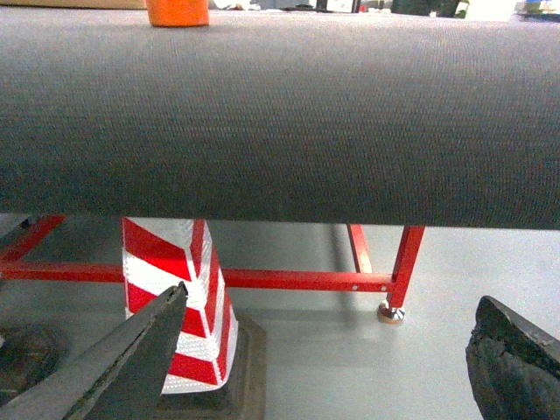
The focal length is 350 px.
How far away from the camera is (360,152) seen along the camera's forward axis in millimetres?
149

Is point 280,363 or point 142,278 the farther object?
point 280,363

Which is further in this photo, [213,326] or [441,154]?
[213,326]

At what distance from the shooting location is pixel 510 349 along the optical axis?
81mm

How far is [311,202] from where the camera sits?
6.16 inches

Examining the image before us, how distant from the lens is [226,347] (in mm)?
747

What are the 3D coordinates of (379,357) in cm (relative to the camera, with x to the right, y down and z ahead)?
(23.9, 36.3, 90.3)

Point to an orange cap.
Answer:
[177,11]

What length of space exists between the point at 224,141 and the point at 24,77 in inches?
3.92

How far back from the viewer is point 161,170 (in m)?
0.152

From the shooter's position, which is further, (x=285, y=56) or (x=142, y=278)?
(x=142, y=278)

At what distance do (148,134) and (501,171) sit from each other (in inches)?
6.01

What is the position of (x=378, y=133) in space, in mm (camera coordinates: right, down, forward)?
(39, -36, 149)

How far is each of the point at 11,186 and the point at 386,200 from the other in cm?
16.9

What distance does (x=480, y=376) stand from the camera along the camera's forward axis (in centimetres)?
9.4

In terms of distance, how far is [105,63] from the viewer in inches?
6.65

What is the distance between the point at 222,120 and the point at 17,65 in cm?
10.7

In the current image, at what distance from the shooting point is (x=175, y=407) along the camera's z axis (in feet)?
2.402
